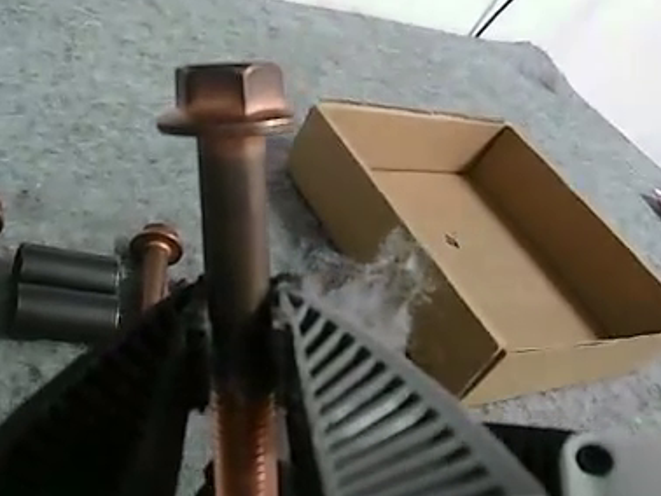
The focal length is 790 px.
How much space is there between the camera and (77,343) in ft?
0.84

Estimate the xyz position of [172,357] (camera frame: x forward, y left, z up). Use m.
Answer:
(0.109, 0.022, -0.015)

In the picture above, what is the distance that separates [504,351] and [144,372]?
0.702ft

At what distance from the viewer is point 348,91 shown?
501 millimetres

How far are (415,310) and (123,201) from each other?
0.422 ft

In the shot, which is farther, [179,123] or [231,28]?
[231,28]

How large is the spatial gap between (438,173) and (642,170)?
259 mm

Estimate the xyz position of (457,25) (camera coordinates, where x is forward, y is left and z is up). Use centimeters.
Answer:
(70.0, -11.3, 19.8)

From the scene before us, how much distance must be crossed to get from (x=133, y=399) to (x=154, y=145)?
27.1 cm

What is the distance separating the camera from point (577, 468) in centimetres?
12.6

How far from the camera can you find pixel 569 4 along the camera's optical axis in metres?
0.75

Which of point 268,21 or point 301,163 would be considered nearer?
point 301,163

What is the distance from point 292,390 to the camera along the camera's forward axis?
9.9 centimetres

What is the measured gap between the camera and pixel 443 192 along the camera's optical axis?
1.489 ft

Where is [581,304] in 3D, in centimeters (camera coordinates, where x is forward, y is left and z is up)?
(43.6, -13.3, -3.0)

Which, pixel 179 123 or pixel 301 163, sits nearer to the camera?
pixel 179 123

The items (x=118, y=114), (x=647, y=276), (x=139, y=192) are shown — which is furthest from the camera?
(x=647, y=276)

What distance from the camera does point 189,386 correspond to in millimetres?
111

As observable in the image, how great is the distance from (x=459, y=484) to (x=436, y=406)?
0.01m

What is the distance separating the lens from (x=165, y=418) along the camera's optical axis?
10.0cm

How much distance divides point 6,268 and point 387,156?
22.5 cm

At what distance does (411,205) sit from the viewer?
1.404 feet

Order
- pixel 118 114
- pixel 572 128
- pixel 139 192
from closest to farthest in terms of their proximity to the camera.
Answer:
pixel 139 192
pixel 118 114
pixel 572 128
